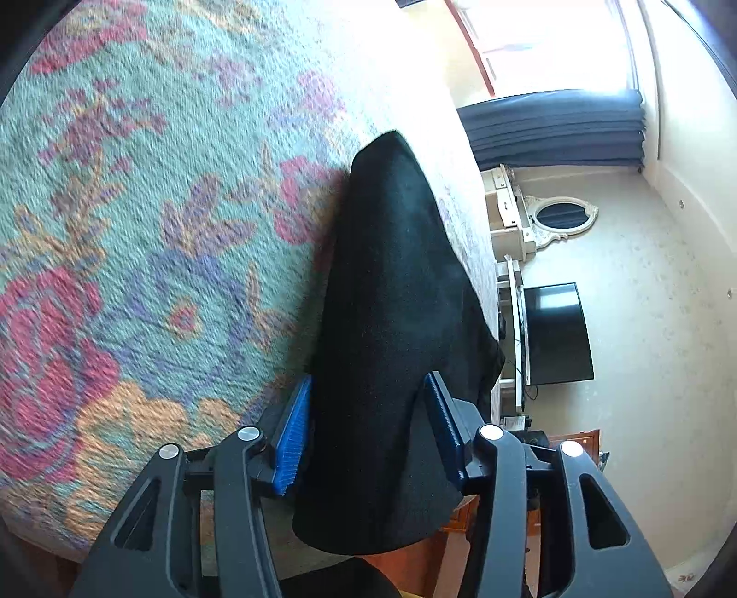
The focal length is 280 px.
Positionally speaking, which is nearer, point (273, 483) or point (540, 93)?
point (273, 483)

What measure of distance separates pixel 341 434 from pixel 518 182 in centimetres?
363.4

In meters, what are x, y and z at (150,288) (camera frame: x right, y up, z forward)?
(-0.071, 0.006, 0.071)

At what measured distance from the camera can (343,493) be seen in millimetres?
99

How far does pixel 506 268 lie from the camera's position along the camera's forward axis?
2.100m

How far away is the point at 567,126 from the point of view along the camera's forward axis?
6.805ft

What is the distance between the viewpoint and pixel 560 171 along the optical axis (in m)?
2.562

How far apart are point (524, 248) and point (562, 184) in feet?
4.266

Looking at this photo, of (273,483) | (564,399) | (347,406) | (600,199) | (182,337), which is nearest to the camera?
(273,483)

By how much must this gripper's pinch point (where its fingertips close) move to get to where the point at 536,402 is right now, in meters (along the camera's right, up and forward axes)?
(1.255, -0.683, 1.618)

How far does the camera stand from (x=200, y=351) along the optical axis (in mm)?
87

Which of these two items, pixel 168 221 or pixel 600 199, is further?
pixel 600 199

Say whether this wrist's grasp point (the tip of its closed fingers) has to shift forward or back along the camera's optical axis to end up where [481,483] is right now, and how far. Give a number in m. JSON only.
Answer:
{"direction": "back", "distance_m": 0.068}

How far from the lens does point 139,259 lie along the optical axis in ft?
0.220

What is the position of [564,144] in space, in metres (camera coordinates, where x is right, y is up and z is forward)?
(2.248, 1.866, 2.261)

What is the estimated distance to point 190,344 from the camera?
0.084 meters

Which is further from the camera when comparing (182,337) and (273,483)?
(182,337)

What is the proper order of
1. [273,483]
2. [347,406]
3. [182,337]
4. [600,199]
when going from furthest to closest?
[600,199] > [347,406] > [182,337] > [273,483]

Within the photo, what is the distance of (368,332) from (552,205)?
3.341 metres

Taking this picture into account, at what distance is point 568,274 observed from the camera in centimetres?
204.6

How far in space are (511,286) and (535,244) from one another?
2.223 ft

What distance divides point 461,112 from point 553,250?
5.633 feet

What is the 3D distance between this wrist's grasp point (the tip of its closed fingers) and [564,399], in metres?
2.182

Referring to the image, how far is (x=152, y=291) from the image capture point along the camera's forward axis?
7.2 cm

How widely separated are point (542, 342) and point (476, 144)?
7.337ft

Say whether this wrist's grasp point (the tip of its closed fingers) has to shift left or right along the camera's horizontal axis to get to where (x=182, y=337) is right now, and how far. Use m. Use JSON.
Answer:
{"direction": "left", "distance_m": 0.064}

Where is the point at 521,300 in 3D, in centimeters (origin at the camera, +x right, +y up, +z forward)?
(117.4, 4.7, 195.1)
